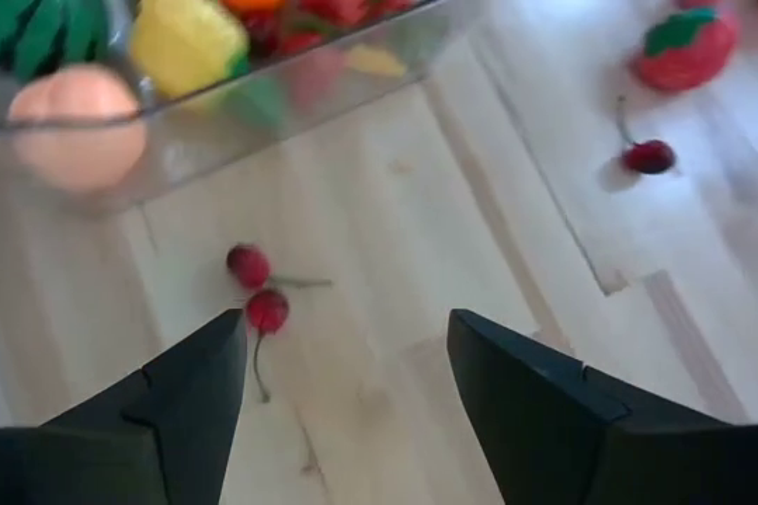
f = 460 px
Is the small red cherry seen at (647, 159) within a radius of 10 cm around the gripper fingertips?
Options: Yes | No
No

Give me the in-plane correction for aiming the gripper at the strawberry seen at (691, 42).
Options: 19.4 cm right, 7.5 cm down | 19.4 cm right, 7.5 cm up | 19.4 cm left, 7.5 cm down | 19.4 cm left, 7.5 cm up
19.4 cm right, 7.5 cm up

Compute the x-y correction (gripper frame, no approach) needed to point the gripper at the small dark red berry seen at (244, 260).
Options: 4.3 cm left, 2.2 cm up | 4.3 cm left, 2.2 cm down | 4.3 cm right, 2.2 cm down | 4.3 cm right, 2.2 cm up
4.3 cm left, 2.2 cm down

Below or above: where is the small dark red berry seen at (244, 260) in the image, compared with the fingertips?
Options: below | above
above

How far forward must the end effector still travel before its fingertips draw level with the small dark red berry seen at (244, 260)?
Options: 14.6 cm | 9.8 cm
9.8 cm

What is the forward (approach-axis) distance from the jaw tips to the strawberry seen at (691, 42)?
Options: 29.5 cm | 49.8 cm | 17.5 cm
17.5 cm

